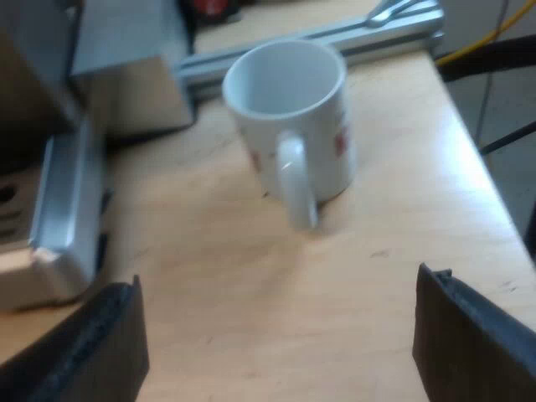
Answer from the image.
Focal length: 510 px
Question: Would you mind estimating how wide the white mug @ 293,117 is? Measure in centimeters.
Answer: Just about 7.0 centimeters.

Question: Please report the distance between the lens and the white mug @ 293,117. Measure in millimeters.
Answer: Its depth is about 308 millimeters.

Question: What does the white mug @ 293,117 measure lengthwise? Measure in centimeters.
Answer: About 11.7 centimeters.

